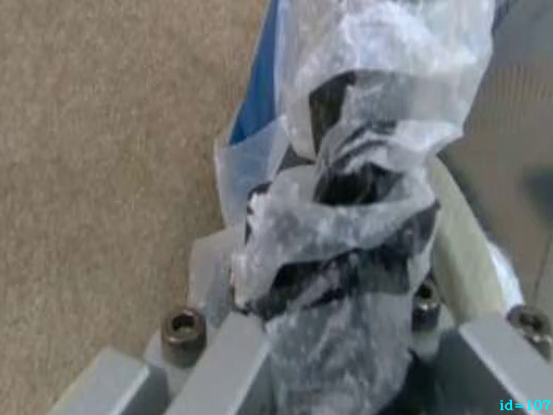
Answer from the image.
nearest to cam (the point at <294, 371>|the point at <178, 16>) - the point at <294, 371>
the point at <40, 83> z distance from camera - 0.313 meters
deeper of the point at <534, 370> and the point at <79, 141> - the point at <79, 141>
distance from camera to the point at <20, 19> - 0.315 meters
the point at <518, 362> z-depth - 0.084 meters
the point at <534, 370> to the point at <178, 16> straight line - 0.319 meters
